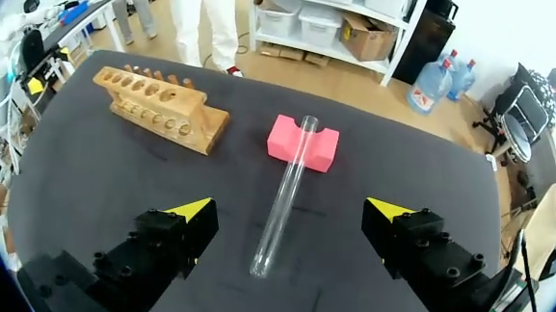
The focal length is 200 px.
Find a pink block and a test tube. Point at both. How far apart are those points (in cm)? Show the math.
Pink block: pixel (323, 148), depth ≈ 23.4 cm
Test tube: pixel (284, 195), depth ≈ 23.3 cm
Gap across the image ≈ 7.1 cm
Depth gap = 23.4 − 23.3 = 0.1 cm
Total distance = √(gap across the image² + depth gap²) = √(7.1² + 0.1²) = 7.1 cm
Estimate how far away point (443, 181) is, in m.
0.267
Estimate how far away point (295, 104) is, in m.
0.319
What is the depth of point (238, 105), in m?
0.306
